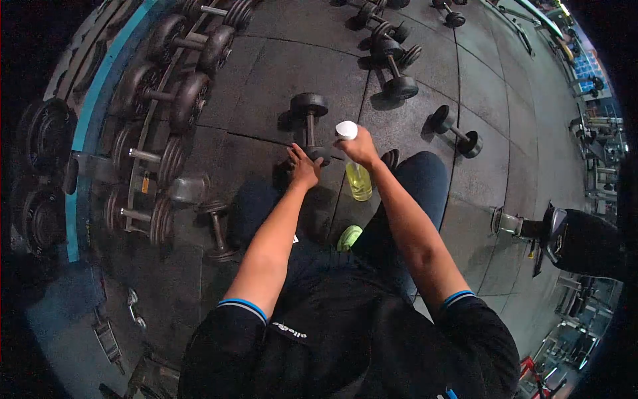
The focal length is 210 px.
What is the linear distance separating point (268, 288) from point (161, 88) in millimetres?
756

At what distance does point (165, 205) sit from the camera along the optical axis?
485 mm

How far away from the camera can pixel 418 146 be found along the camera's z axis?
0.79 meters

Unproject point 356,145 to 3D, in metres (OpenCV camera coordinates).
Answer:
(0.089, -0.138, 0.469)

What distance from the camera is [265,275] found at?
0.30m

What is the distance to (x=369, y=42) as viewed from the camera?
2.326ft

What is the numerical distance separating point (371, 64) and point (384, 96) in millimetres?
169

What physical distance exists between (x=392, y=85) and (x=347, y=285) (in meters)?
0.82

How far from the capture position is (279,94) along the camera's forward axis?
735mm

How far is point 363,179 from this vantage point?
0.64 m

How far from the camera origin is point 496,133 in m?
0.82

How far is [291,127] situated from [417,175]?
0.50 m

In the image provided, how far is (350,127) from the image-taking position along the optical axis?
474 millimetres

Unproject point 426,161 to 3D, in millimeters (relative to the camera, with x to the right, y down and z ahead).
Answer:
(280, -110, 479)

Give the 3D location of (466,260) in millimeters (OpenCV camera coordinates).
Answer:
(787, 303, 862)

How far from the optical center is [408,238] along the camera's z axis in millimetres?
382

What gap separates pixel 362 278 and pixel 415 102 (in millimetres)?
807
